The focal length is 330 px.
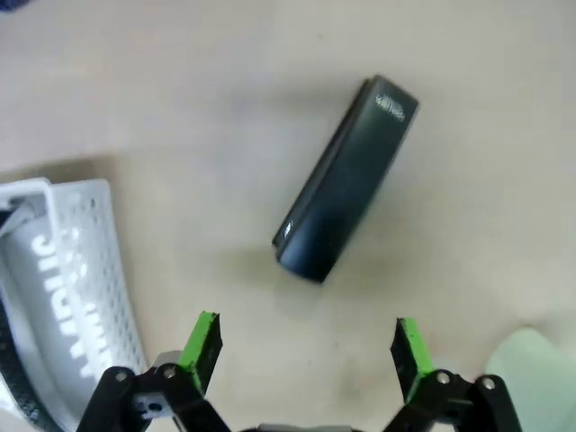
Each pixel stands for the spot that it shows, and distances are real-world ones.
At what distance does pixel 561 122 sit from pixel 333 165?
19.8cm

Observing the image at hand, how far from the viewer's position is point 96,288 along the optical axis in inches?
7.55

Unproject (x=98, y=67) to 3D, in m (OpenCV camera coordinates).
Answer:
(-0.138, -0.113, 0.189)

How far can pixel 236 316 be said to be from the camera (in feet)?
0.752

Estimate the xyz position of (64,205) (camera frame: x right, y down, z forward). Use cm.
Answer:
(-12.7, -1.0, 15.3)

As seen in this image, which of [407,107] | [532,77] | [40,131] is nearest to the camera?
[407,107]

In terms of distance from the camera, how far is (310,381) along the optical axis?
0.242 meters

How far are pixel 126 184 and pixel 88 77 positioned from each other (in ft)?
0.289

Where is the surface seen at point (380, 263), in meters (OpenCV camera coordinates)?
(0.062, 0.027, 0.213)

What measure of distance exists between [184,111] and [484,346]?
0.296 m

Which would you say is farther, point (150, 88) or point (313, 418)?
point (313, 418)

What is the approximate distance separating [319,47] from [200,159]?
104 millimetres

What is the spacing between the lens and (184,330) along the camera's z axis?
23.6 cm

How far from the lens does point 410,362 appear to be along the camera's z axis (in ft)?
0.341

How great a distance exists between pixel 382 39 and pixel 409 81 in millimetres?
32

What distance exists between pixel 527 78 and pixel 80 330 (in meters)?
0.377

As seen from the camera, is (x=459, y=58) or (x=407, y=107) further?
(x=459, y=58)

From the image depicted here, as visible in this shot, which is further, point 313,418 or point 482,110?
point 313,418

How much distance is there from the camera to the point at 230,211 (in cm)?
21.0

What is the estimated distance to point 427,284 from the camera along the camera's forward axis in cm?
21.5

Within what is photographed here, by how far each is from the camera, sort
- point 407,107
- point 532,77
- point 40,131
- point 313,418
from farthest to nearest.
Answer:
point 313,418, point 40,131, point 532,77, point 407,107

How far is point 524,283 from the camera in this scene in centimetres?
21.2

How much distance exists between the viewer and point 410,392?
95 millimetres
